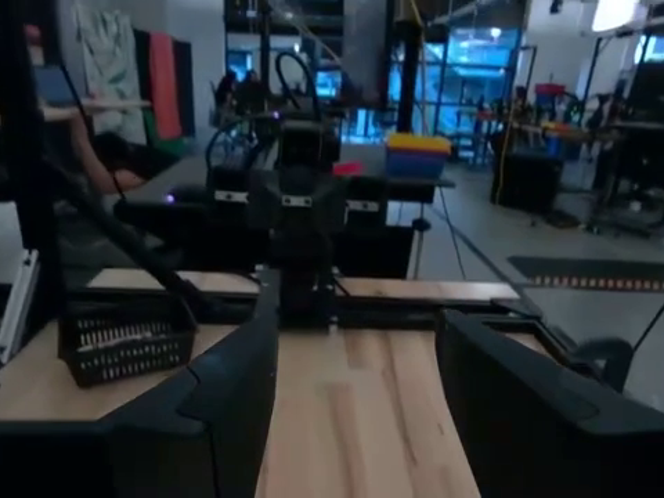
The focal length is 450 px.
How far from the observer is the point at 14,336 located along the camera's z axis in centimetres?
55.6

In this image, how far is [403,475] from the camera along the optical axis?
427 millimetres

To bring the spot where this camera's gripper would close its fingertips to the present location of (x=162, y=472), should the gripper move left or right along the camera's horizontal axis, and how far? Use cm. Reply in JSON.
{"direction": "left", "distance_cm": 2.4}

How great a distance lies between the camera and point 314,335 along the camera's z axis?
647 millimetres

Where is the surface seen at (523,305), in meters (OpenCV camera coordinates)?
(0.313, 0.092, 0.744)

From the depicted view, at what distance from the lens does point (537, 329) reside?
68.7cm

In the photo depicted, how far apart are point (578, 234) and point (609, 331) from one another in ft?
5.93

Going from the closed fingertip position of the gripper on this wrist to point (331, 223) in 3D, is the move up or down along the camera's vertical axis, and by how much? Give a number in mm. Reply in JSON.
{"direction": "up", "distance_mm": 45}

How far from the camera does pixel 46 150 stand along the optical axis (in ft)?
1.83

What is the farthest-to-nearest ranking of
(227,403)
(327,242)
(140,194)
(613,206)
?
1. (613,206)
2. (140,194)
3. (327,242)
4. (227,403)

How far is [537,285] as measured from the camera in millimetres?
2927

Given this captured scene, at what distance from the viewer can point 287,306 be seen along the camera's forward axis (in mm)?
662

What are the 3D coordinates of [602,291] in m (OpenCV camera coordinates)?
(1.721, 0.269, 2.905)

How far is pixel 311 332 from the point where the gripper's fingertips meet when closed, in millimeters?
556

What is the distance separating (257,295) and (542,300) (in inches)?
96.30

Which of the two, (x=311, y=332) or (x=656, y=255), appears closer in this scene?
(x=311, y=332)

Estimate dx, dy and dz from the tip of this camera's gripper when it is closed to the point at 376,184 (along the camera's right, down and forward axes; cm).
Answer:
(4.0, -8.7, 36.9)

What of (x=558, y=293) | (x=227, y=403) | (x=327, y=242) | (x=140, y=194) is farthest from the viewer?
(x=558, y=293)

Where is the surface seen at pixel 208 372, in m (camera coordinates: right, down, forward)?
(-0.020, 0.020, 0.071)

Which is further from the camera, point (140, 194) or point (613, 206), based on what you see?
point (613, 206)

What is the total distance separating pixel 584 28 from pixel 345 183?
211.47 inches

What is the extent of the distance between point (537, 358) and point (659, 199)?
5.08m

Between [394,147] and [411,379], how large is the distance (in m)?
0.62

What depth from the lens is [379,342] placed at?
0.65 meters

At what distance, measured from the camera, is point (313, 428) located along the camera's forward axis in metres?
0.48

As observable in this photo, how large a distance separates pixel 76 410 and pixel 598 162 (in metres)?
5.12

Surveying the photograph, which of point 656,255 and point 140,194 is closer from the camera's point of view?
point 140,194
